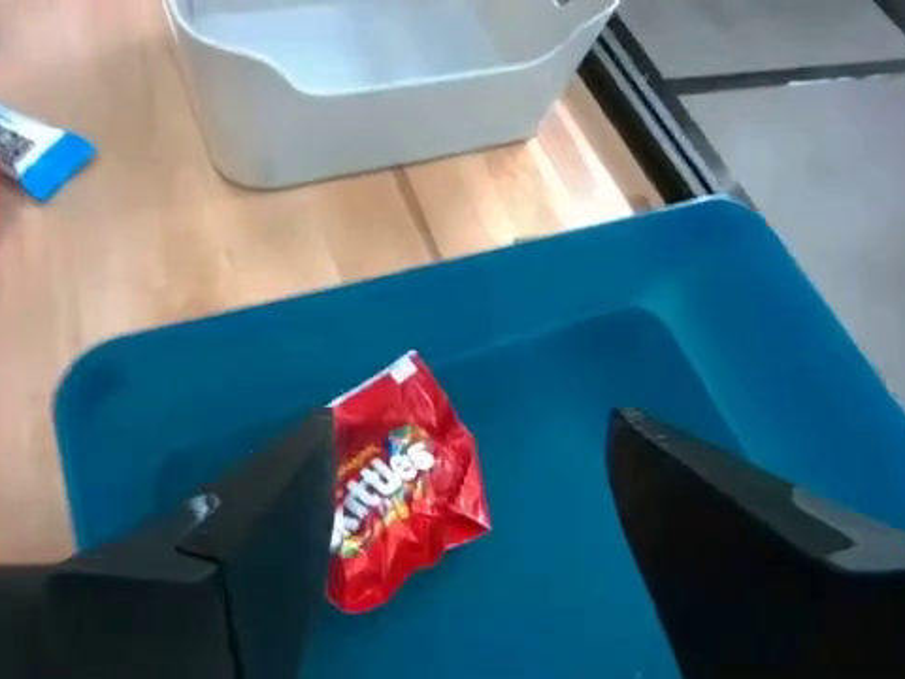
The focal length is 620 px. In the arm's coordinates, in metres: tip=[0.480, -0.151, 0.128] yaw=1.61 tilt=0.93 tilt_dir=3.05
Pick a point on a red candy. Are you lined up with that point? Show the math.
Red candy: pixel (410, 510)
Spot straight below the gripper: (408, 566)
Error right in the image ≈ 0.000 m
Error up in the image ≈ 0.018 m
Image right, in the arm's axes = (cos(yaw), sin(yaw)) = (cos(1.61), sin(1.61)) = (-0.039, 0.999)
Image up, in the arm's axes = (-sin(yaw), cos(yaw)) = (-0.999, -0.039)
Move = error right × image right + error up × image up = 0.000 × (-0.039, 0.999) + 0.018 × (-0.999, -0.039) = (-0.018, -0.001) m
Goal = tip + move = (0.480, -0.151) + (-0.018, -0.001) = (0.462, -0.152) m
Distance to move = √((-0.018)² + (-0.001)²) = 0.018 m
Lined up (within 0.02 m)? 0.018 < 0.02, so yes
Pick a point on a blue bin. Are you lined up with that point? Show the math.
Blue bin: pixel (653, 312)
Spot straight below the gripper: (408, 566)
Error right in the image ≈ 0.115 m
Error up in the image ≈ 0.120 m
Image right, in the arm's axes = (cos(yaw), sin(yaw)) = (cos(1.61), sin(1.61)) = (-0.039, 0.999)
Image up, in the arm's axes = (-sin(yaw), cos(yaw)) = (-0.999, -0.039)
Move = error right × image right + error up × image up = 0.115 × (-0.039, 0.999) + 0.120 × (-0.999, -0.039) = (-0.124, 0.110) m
Goal = tip + move = (0.480, -0.151) + (-0.124, 0.110) = (0.356, -0.041) m
Distance to move = √((-0.124)² + 0.110²) = 0.166 m
Lined up (within 0.02 m)? 0.166 ≥ 0.02, so no
